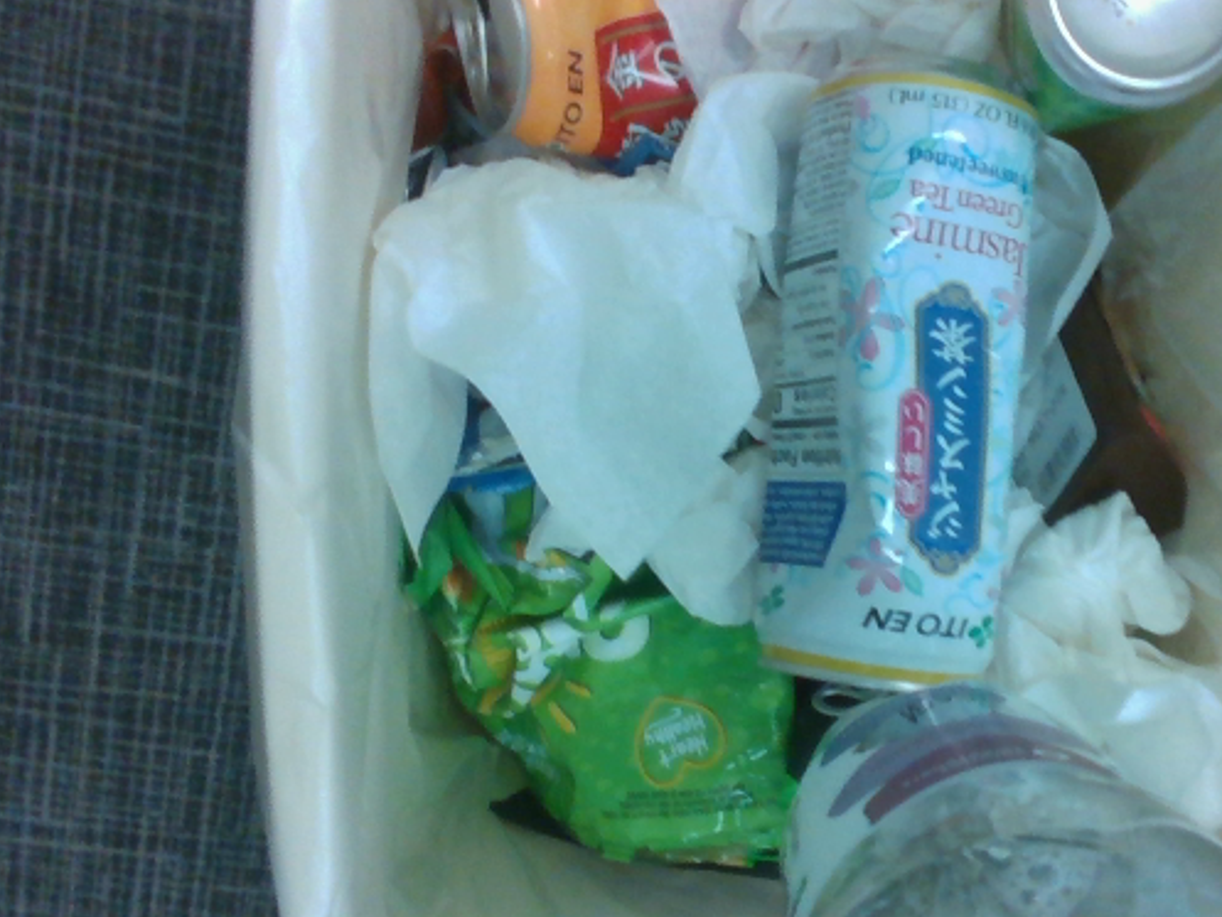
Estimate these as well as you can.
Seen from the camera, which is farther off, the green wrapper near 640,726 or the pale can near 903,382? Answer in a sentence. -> Between the green wrapper near 640,726 and the pale can near 903,382, the one lying at greater depth is the green wrapper.
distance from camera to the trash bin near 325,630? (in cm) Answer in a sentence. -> The trash bin near 325,630 has a depth from the camera of 27.3 centimetres.
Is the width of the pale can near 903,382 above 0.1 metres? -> nope
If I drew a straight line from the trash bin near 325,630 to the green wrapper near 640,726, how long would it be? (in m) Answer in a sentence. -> Measured in 3D, the distance from the trash bin near 325,630 to the green wrapper near 640,726 is 0.126 metres.
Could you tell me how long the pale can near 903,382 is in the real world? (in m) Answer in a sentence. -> A ruler laid along the pale can near 903,382 would read about 0.136 metres.
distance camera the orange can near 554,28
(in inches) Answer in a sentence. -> Measured from the camera, the orange can near 554,28 is 13.6 inches away.
